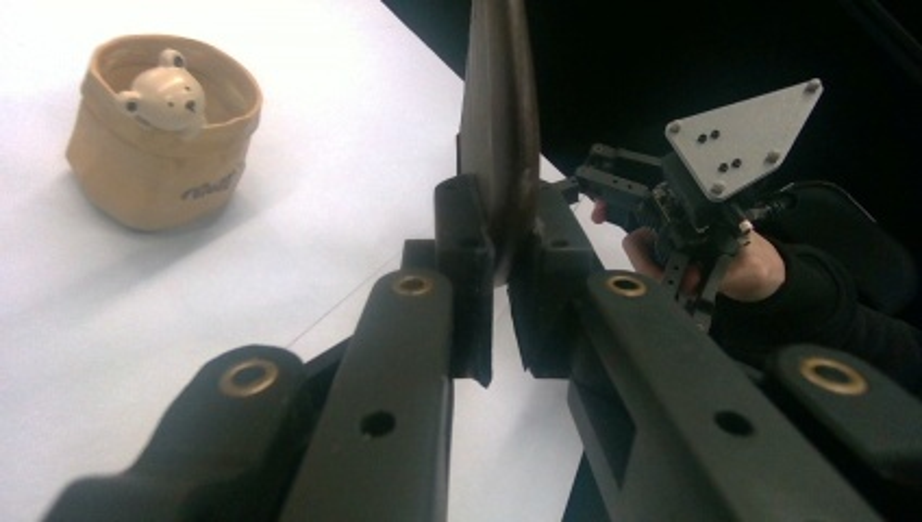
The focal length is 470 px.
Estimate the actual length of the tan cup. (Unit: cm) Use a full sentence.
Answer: Physically, the tan cup is about 10.6 centimetres in length.
